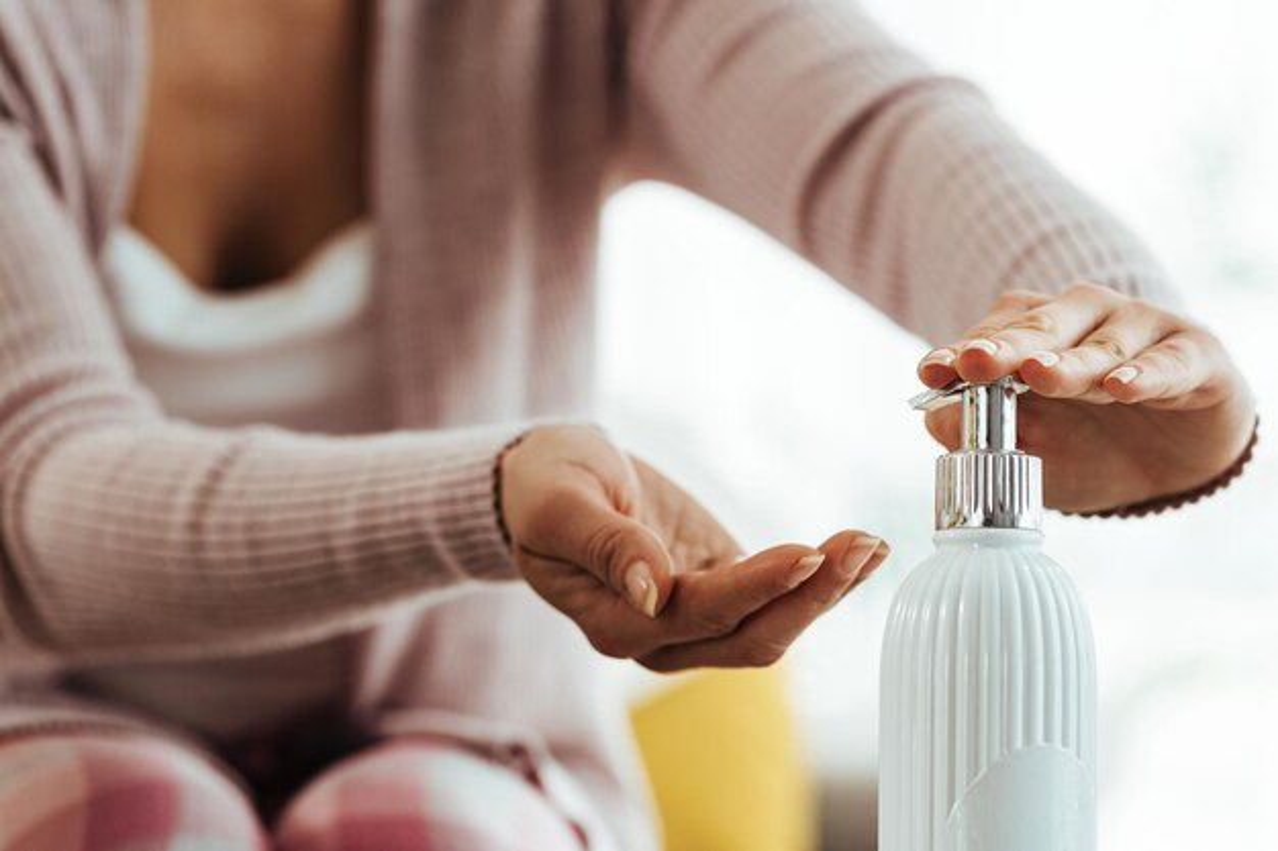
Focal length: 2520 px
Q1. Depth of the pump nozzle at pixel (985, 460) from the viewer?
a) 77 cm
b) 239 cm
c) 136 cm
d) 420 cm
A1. a

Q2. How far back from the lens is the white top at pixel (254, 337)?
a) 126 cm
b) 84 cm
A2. a

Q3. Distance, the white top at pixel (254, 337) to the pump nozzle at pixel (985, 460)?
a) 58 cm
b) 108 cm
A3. a

